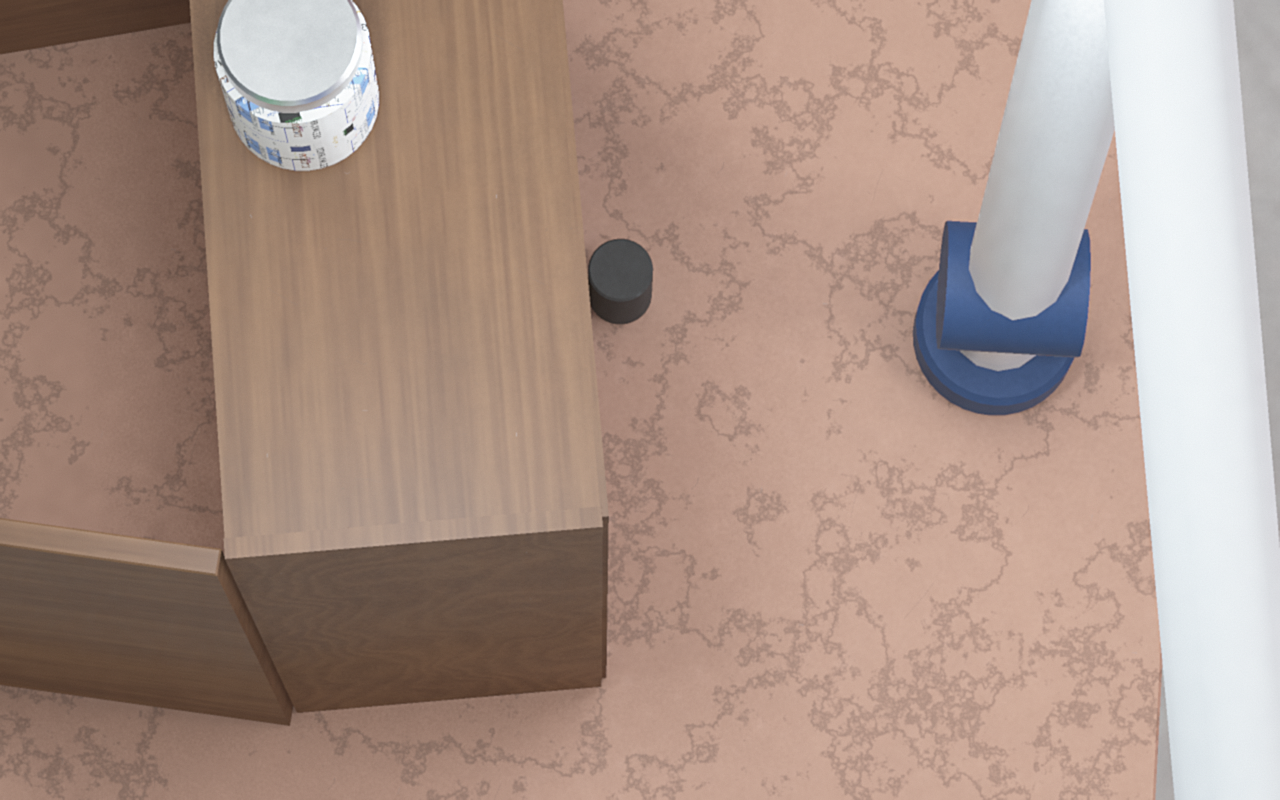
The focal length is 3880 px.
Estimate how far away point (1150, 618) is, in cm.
242.8
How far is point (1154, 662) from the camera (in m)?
2.421
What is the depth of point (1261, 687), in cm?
182.7
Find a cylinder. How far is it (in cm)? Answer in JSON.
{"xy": [620, 281], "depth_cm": 241.5}
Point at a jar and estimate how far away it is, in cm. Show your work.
Location: (297, 79)
Endpoints: (221, 85), (376, 85)
Span in pixels = 376 - 221 = 155 px
Physical span ≈ 7.9 cm
Distance from the camera = focal length * physical span / span in pixels = 3880 * 7.9 / 155 = 197.8 cm
